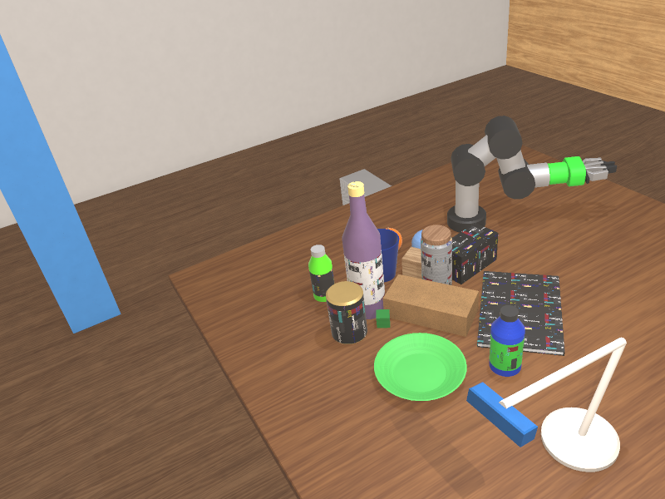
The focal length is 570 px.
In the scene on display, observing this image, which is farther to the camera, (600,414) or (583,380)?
(583,380)

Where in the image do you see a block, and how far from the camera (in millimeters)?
(382, 318), 1161 millimeters

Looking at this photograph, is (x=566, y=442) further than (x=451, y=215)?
No

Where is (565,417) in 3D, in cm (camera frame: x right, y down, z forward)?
(37.9, 27.4, 92.6)

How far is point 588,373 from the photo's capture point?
101.9 centimetres

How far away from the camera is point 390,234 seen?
1.30 meters

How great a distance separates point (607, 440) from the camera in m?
0.88

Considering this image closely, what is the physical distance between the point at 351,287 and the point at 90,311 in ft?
6.34

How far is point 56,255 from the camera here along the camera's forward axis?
2.45m

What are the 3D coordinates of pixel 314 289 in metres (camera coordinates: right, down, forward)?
(-0.039, 0.087, 1.256)

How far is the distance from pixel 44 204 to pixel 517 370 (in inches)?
80.22

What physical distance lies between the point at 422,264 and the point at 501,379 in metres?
0.29

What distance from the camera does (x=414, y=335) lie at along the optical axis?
3.660 feet

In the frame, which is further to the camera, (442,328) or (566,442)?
(442,328)

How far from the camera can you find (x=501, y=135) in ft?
4.17

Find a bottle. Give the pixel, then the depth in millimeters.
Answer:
[363, 251], 1103 millimeters

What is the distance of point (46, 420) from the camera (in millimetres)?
2243

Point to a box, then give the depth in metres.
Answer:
[431,304], 1.138 metres

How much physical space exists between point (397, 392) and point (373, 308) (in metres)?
0.22

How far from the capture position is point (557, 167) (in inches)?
52.18
